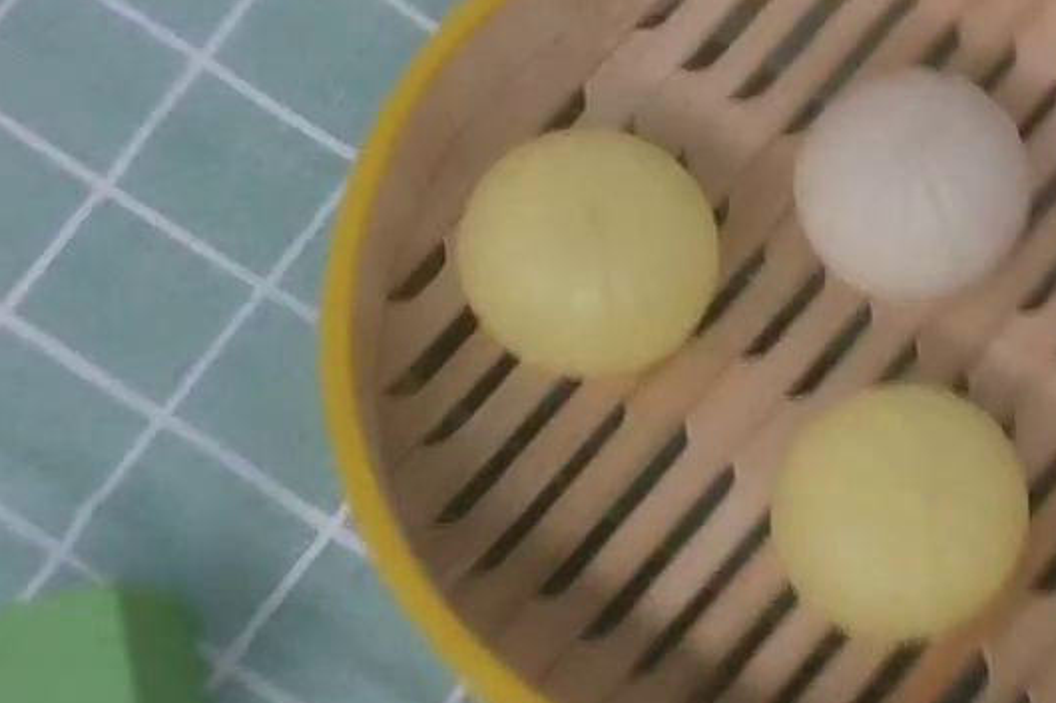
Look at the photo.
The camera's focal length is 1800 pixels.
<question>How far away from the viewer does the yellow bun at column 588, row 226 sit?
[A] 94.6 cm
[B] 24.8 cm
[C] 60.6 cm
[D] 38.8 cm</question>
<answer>[D]</answer>
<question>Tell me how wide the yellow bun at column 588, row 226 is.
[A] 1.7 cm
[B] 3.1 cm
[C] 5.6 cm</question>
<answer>[C]</answer>
